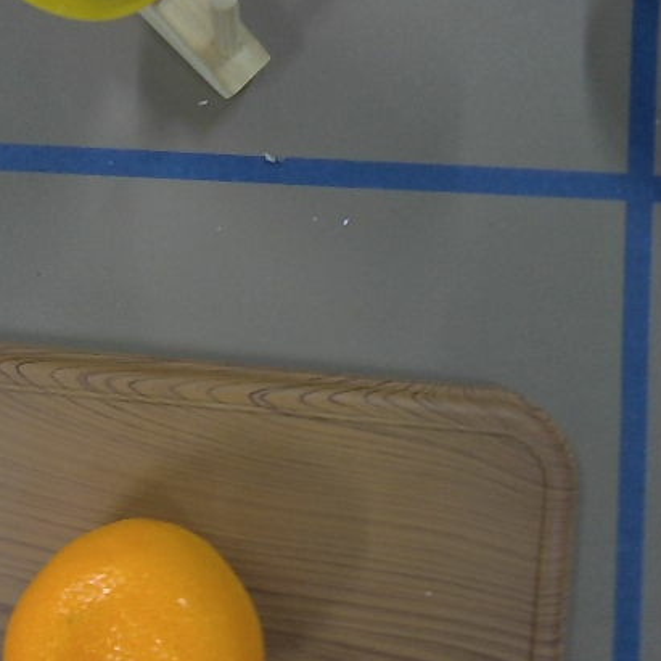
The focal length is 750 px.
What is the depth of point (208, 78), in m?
0.261
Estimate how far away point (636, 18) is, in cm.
26.4
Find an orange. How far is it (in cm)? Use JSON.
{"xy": [135, 613], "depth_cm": 21.2}
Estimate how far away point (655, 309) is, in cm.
26.3
